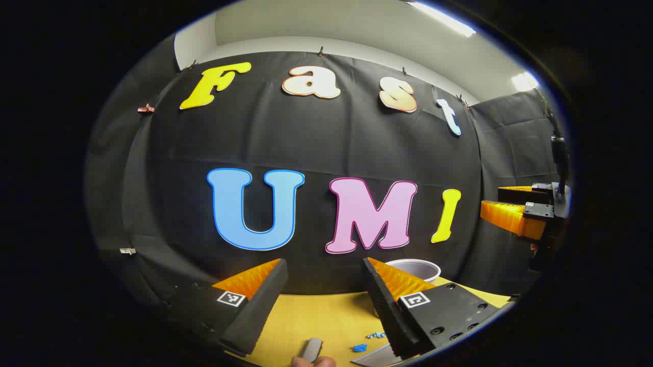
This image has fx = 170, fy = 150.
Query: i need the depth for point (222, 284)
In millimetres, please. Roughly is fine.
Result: approx. 80 millimetres
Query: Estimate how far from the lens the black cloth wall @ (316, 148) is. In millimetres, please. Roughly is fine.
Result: approx. 500 millimetres
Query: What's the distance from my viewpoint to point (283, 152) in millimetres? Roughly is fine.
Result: approx. 482 millimetres
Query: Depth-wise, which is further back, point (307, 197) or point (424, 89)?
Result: point (424, 89)
